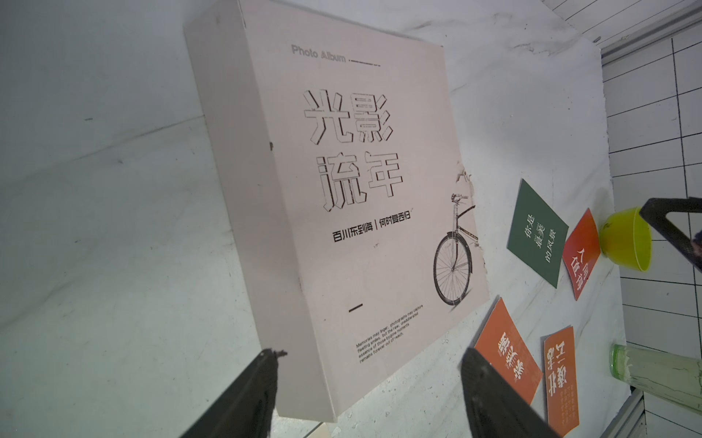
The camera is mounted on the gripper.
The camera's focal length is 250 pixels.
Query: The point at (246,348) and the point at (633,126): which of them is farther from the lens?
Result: The point at (633,126)
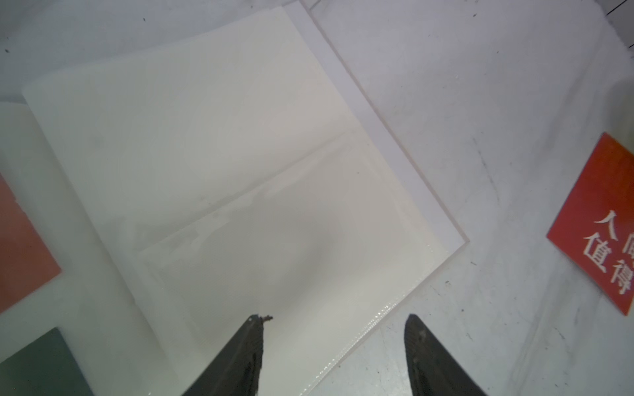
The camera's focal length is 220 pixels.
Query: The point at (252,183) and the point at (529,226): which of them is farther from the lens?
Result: The point at (529,226)
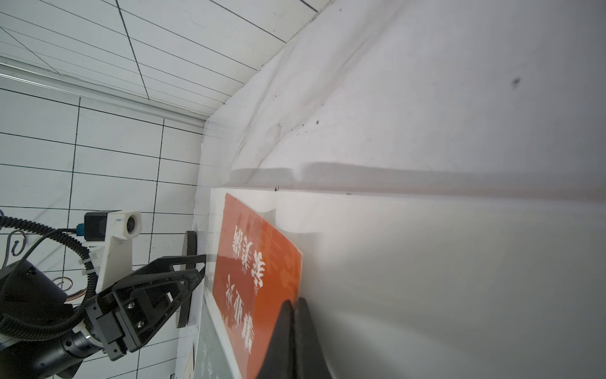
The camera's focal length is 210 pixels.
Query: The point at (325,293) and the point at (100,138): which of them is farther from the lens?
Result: The point at (100,138)
